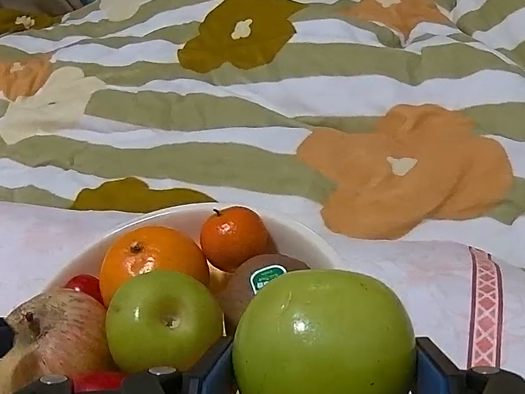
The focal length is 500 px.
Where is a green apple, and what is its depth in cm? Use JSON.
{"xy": [325, 344], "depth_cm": 11.5}
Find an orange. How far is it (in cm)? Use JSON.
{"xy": [139, 250], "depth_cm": 24.8}
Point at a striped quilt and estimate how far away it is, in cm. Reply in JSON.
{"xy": [481, 112], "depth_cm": 66.2}
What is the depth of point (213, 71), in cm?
85.2
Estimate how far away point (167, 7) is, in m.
1.049
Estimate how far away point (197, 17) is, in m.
0.988
